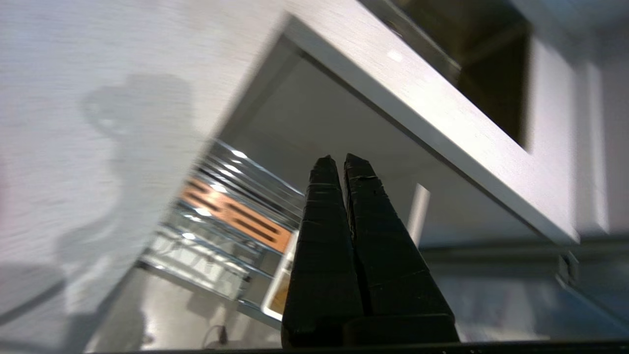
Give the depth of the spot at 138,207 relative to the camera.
269 mm.

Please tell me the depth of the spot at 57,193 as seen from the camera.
245 mm.

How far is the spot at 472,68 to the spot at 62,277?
994 mm.

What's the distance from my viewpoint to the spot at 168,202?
280 mm.

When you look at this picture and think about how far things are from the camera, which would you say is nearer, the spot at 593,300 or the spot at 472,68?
The spot at 593,300.

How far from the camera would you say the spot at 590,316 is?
643 mm.

